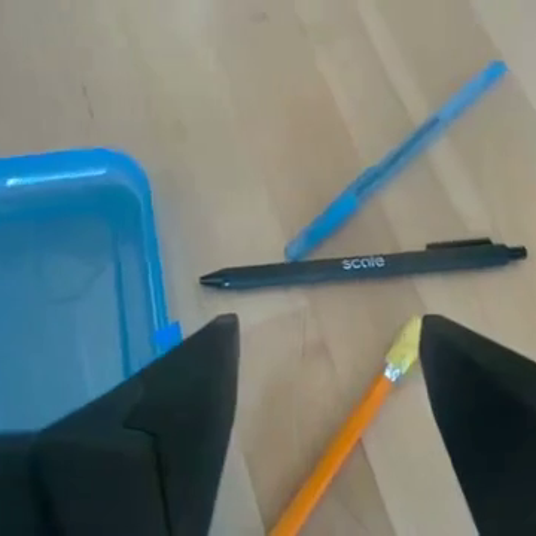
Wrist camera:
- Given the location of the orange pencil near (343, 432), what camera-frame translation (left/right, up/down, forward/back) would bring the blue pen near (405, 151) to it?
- left 4 centimetres, down 13 centimetres, back 5 centimetres
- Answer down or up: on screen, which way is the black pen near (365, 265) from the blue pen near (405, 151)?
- down
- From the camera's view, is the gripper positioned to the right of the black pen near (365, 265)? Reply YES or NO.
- NO
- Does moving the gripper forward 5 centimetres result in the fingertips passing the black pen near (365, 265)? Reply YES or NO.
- NO
